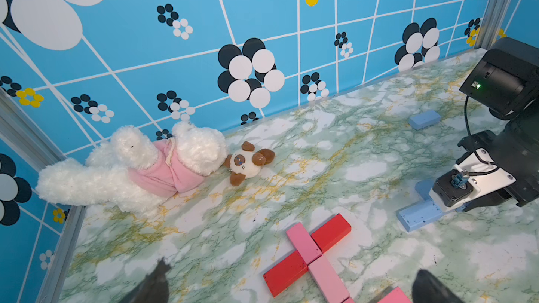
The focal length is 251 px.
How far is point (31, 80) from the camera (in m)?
0.47
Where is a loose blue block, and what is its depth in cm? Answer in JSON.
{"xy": [424, 120], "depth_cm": 55.7}
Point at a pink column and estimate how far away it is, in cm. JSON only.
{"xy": [328, 281], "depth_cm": 35.0}
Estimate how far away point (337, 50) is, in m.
0.67
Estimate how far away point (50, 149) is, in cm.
53.6
